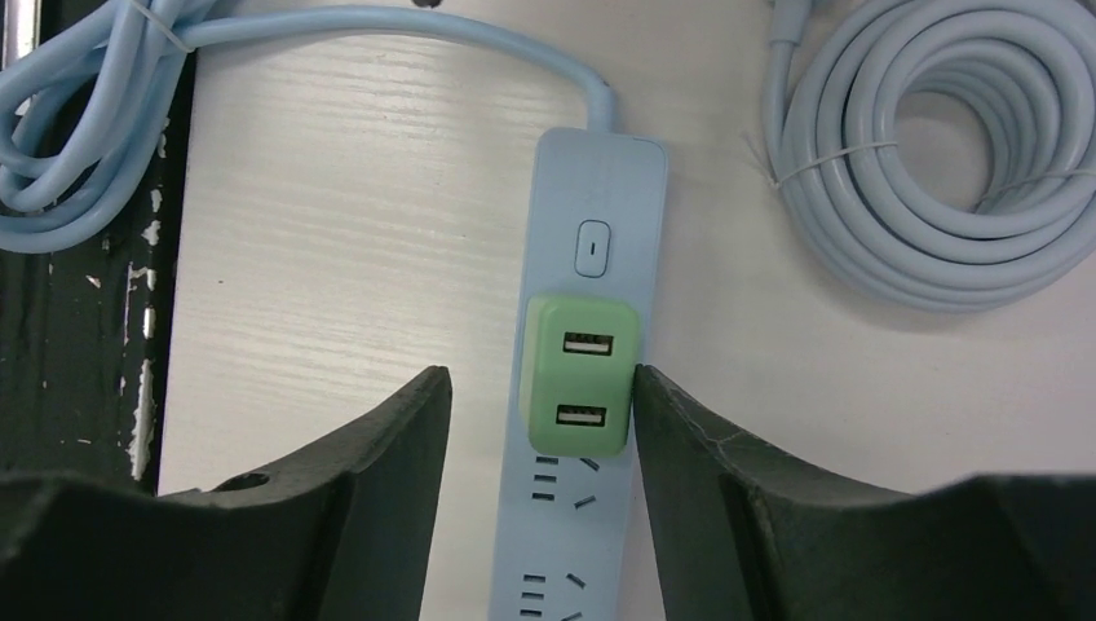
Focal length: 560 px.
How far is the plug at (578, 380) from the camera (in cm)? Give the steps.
True span ≈ 4.0 cm
Endpoints: (574, 455), (584, 297)
Span in pixels = √((584 − 574)² + (455 − 297)²) = 158 px
Depth = focal length × true span / span in pixels = 560 × 4.0 / 158 = 14.2 cm
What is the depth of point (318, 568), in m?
0.064
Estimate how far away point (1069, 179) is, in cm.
16.9
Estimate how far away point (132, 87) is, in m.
0.185
